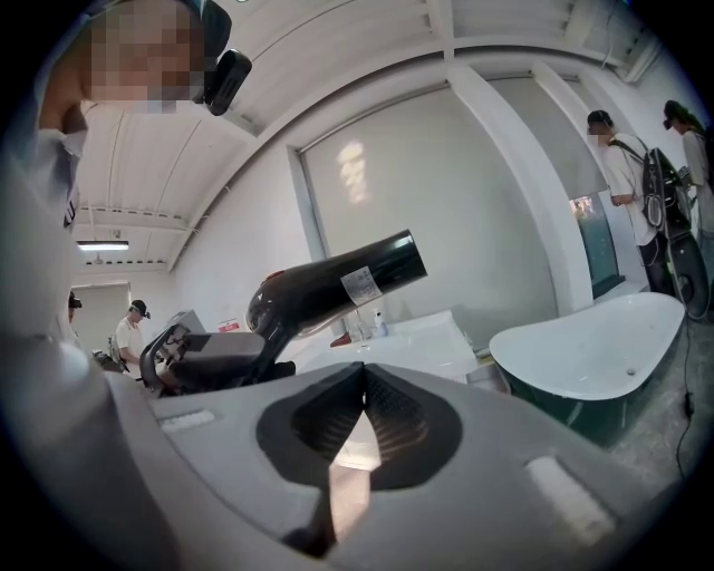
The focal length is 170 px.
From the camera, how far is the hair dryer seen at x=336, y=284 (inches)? 5.7
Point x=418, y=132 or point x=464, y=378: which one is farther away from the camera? point x=418, y=132
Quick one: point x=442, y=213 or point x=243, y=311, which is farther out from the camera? point x=243, y=311
